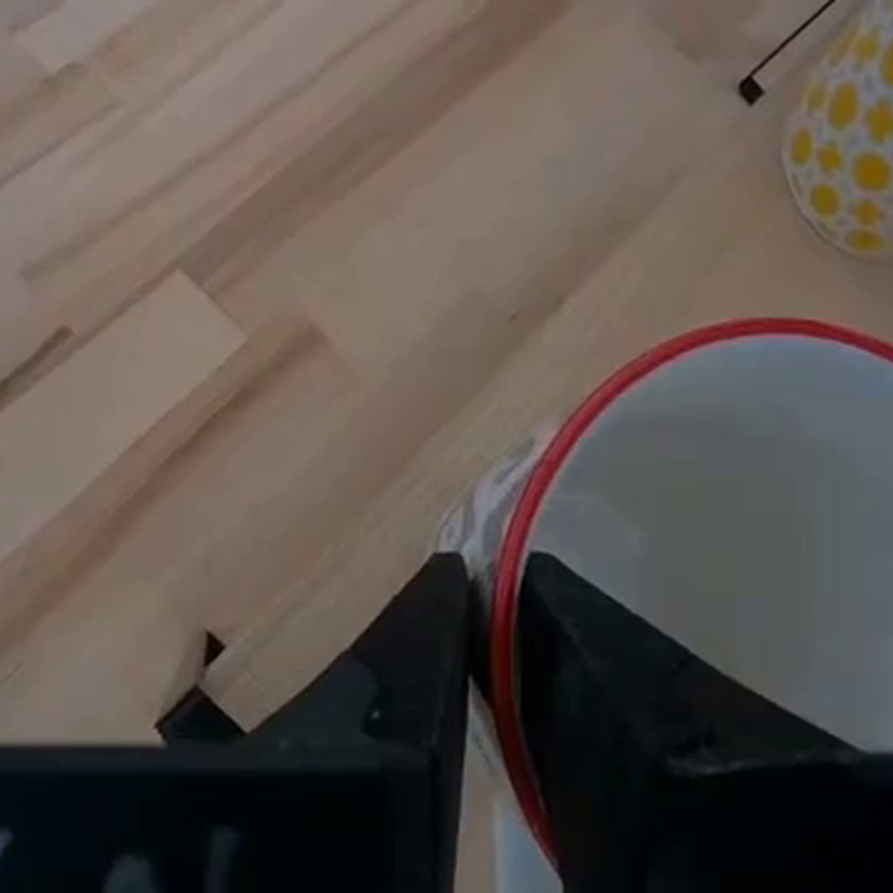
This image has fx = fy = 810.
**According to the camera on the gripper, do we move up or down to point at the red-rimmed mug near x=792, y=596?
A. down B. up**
A

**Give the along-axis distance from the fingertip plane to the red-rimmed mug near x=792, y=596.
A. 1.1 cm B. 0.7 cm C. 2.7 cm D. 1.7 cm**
C

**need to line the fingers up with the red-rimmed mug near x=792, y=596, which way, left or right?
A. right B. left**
A

